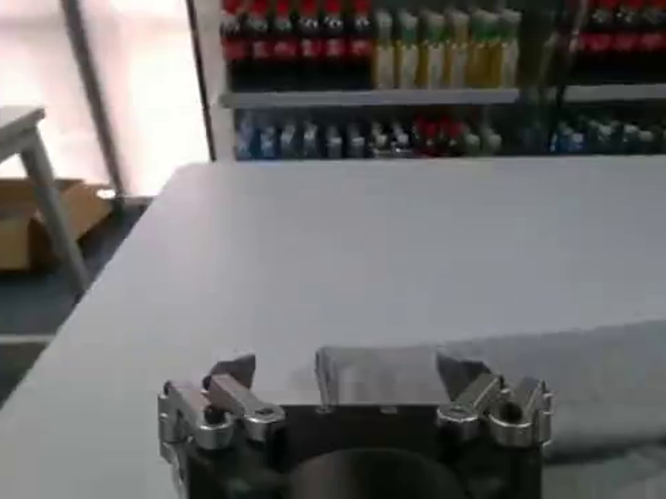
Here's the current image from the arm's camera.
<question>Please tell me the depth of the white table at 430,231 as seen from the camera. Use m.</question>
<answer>0.49</answer>
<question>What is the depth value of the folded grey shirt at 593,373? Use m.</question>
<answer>0.31</answer>
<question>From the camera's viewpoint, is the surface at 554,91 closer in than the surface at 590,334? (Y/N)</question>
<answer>N</answer>
